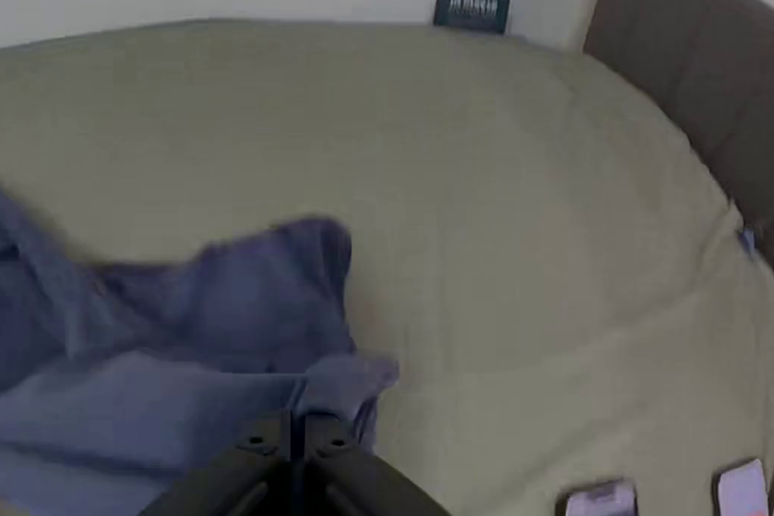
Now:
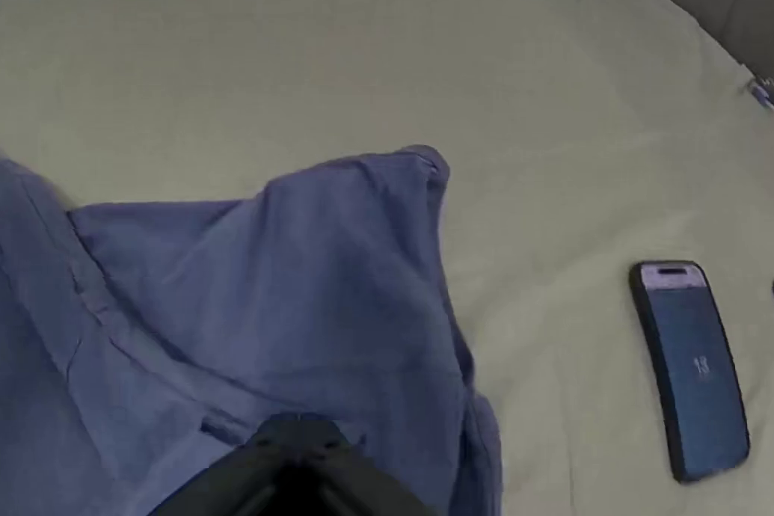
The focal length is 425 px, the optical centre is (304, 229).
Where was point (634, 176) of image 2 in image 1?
[580, 416]
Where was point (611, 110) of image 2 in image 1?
[576, 322]
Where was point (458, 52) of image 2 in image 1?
[423, 245]
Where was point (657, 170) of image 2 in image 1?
[607, 402]
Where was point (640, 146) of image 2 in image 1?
[596, 372]
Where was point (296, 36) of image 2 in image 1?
[251, 214]
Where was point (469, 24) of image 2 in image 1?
[441, 191]
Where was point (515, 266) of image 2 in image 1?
out of view
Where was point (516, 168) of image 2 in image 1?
[456, 424]
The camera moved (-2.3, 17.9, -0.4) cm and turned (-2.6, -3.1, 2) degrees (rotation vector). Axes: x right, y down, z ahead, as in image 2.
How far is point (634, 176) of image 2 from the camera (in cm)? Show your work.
In image 1: (580, 416)
Lens distortion: too large to triangulate
Depth by eye ≈ 28.4 cm
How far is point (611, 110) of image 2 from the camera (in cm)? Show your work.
In image 1: (576, 322)
Lens distortion: too large to triangulate
Depth by eye ≈ 33.5 cm
